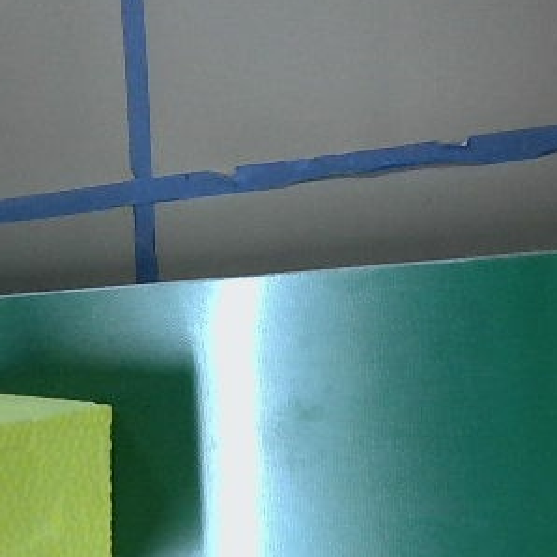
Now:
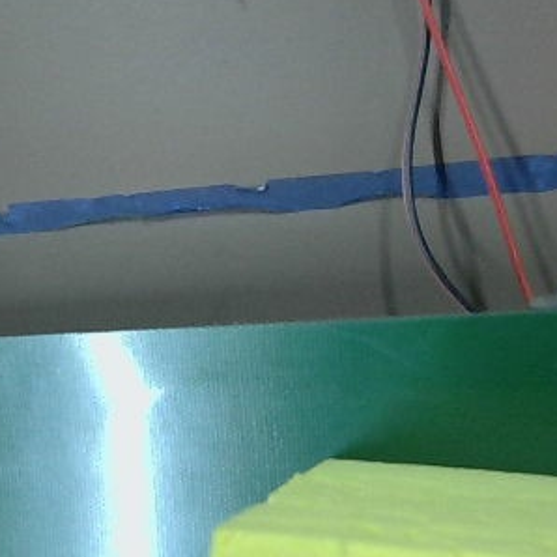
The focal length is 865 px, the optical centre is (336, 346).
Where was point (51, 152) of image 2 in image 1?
[271, 119]
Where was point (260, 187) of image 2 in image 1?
[463, 143]
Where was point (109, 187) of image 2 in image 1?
[325, 148]
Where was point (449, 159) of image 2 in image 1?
out of view
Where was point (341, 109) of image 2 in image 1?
[537, 69]
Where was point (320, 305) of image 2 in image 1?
[520, 245]
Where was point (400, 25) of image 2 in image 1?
out of view
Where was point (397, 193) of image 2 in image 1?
out of view
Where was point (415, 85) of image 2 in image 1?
out of view
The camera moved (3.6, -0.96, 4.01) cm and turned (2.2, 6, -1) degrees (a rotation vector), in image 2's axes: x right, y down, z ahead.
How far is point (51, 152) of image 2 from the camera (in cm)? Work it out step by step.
Match in image 1: (271, 119)
Lens distortion: small
Without the rotation = (271, 119) rotated by (-2.2, -6, 1) degrees = (184, 150)
Disparity in x = 184 - 51 = 133 px
Pixels from centre = 184 - 336 = -152 px
Depth = (focal length × move right - pixels from centre × move ahead) / disparity = (865 × 3.6 - (-152) × 4.01) / 133 = (3114 - (-609.52)) / 133 = 3723.52 / 133 = 28.0 cm
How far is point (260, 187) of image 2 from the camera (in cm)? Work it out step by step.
Match in image 1: (463, 143)
Lens distortion: small
Without the rotation = (463, 143) rotated by (-2.2, -6, 1) degrees = (374, 181)
Disparity in x = 374 - 260 = 114 px
Pixels from centre = 374 - 336 = 38 px
Depth = (focal length × move right - pixels from centre × move ahead) / disparity = (865 × 3.6 - 38 × 4.01) / 114 = (3114 - 152.38) / 114 = 2961.62 / 114 = 26.0 cm
